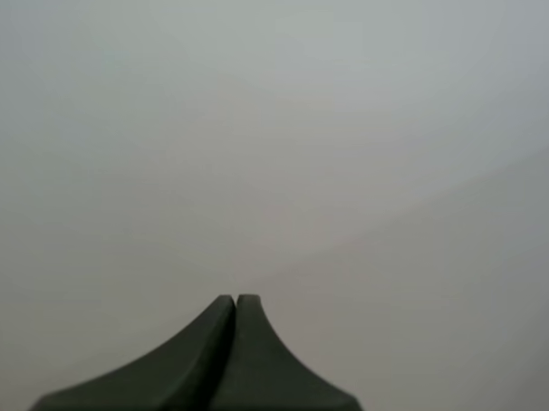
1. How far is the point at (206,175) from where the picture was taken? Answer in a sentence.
Along the camera's viewing axis, the point at (206,175) is 0.324 meters out.
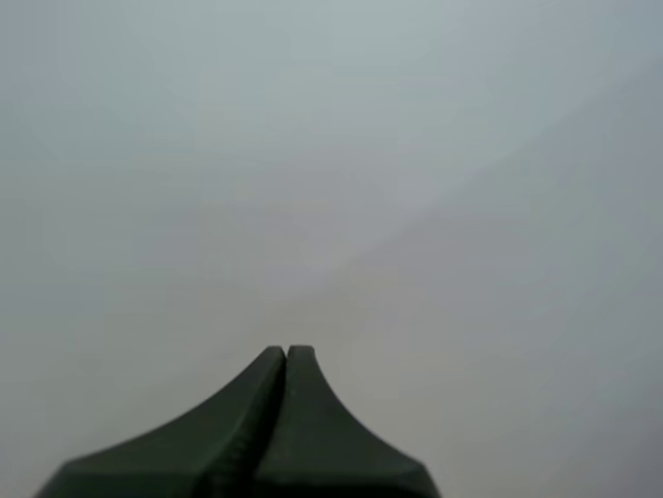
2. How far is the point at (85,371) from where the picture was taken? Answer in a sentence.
Along the camera's viewing axis, the point at (85,371) is 0.291 meters out.
